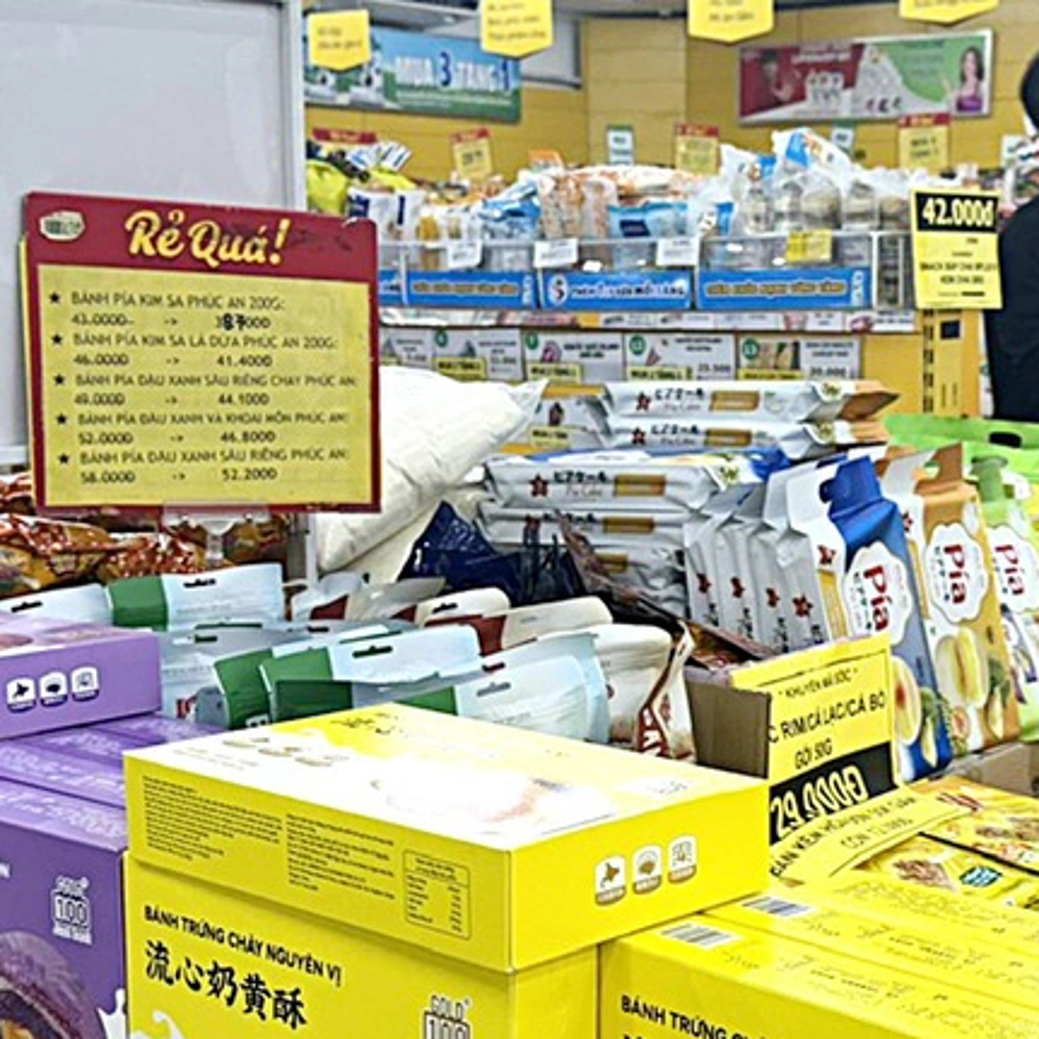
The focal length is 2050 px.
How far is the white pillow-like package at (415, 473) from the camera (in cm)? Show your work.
Endpoints: (307, 565), (541, 385)
True size ≈ 37.1 cm
Apparent size = √((541 − 307)² + (565 − 385)²) = 295 px
Depth = focal length × true size / apparent size = 2050 × 37.1 / 295 = 257.8 cm
